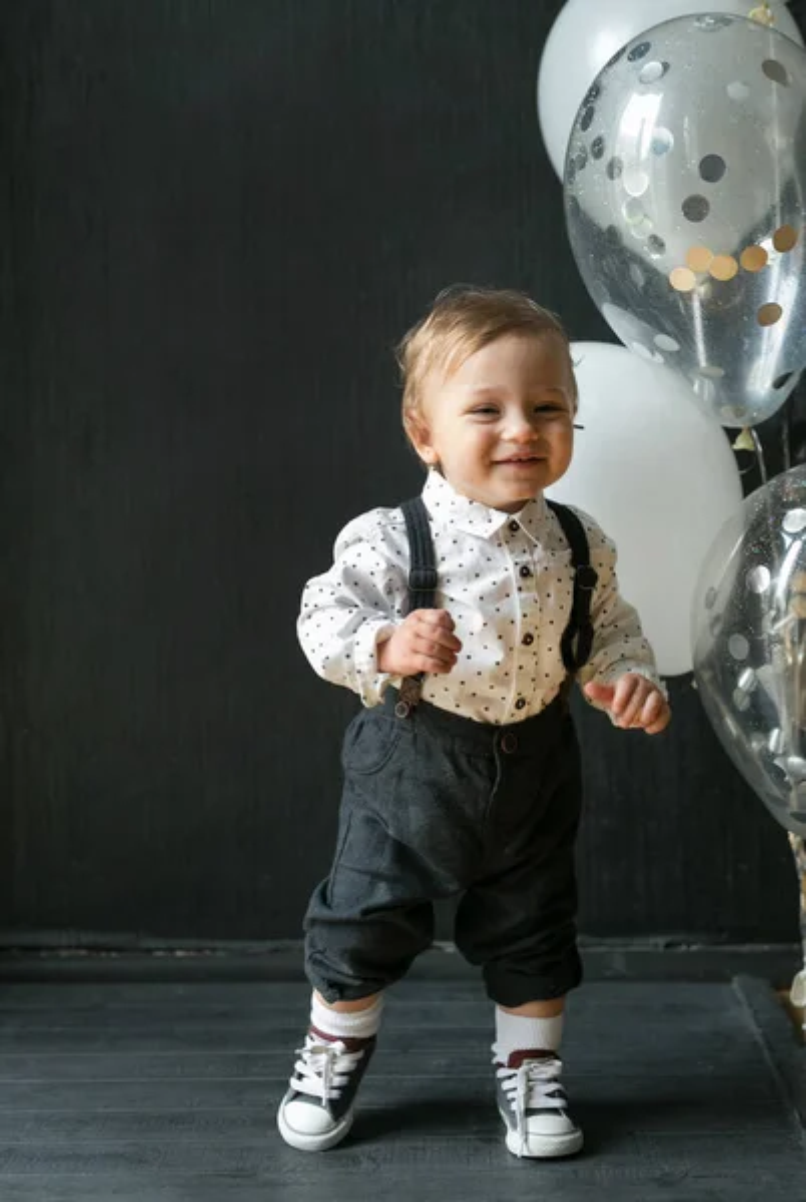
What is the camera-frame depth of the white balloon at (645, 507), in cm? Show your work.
Edges: (575, 343), (679, 675)
Physical span across the line of sight: about 35.0 cm
Apparent span = sqrt((679 - 575)^2 + (675 - 343)^2) = 348 px
Focal length: about 1600 px
Distance = focal length * physical span / apparent span = 1600 * 35.0 / 348 = 160.9 cm
